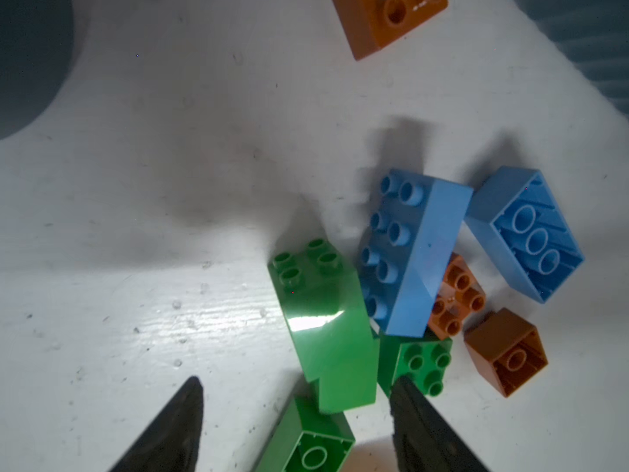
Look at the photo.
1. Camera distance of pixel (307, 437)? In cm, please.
Close to 15.1 cm.
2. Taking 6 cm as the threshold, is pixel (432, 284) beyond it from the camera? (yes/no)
Yes.
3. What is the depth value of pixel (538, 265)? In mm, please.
That's 157 mm.
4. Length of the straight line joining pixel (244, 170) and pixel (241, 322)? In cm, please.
Looks like 6.8 cm.
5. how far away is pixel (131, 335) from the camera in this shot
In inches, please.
About 5.0 in.
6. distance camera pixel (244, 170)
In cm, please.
It's roughly 12.1 cm from the lens.
